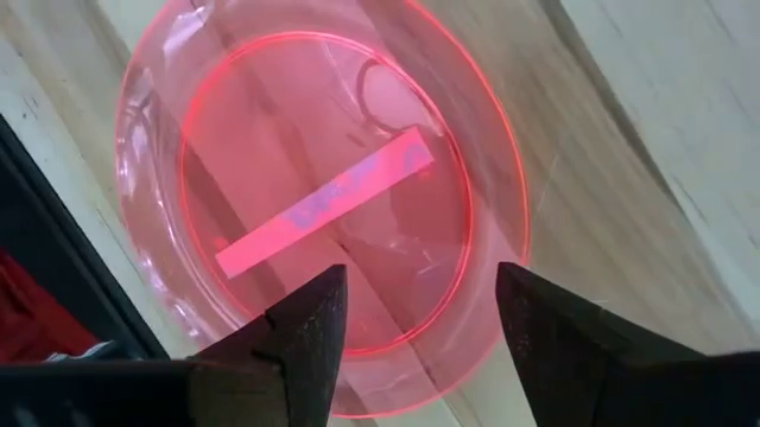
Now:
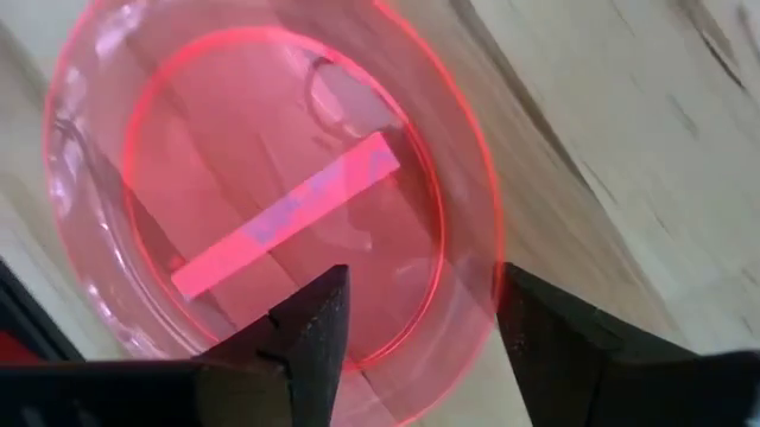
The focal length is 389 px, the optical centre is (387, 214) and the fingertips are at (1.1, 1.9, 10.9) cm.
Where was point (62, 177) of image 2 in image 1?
[128, 158]
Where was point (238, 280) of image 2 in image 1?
[277, 261]
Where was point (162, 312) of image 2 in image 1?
[206, 287]
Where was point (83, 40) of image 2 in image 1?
[154, 40]
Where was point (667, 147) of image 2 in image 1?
out of view
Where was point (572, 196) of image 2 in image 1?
[659, 210]
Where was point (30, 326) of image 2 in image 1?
[102, 295]
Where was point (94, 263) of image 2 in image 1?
[150, 239]
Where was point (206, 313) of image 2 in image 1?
[244, 291]
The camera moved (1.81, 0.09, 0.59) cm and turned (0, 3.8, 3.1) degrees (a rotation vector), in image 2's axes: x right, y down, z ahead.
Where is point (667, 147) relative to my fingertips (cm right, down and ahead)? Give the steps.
Match in image 1: out of view, so can't triangulate
Estimated depth ≈ 9.4 cm
Right of the camera = (x - centre x) * depth / focal length = (667 - 387) * 9.4 / 389 = 6.8 cm
Down from the camera = (y - centre y) * depth / focal length = (147 - 214) * 9.4 / 389 = -1.6 cm
From the fingertips = (right, down, depth) - fingertips = (6.8, -1.6, 9.4) - (1.1, 1.9, 10.9) = (5.7, -3.5, -1.5) cm
Is that point where the fingertips would close? no
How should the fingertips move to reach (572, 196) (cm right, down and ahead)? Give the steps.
Match in image 1: (659, 210)
Lens distortion: small
Corrected for the turn = (659, 210) rotated by (0, -3.8, -3.1) degrees = (622, 197)
Shift in x = 622 - 572 = 50 px
Pixels from centre = 622 - 387 = 235 px
Depth = (focal length * move right - pixels from centre * move ahead) / shift = (389 * 1.81 - 235 * 0.59) / 50 = (704.09 - 138.65) / 50 = 565.44 / 50 = 11.3 cm
Right of the camera = (x - centre x) * depth / focal length = (572 - 387) * 11.3 / 389 = 5.4 cm
Down from the camera = (y - centre y) * depth / focal length = (196 - 214) * 11.3 / 389 = -0.5 cm
From the fingertips = (right, down, depth) - fingertips = (5.4, -0.5, 11.3) - (1.1, 1.9, 10.9) = (4.3, -2.4, 0.4) cm
Is that point where the fingertips would close? no
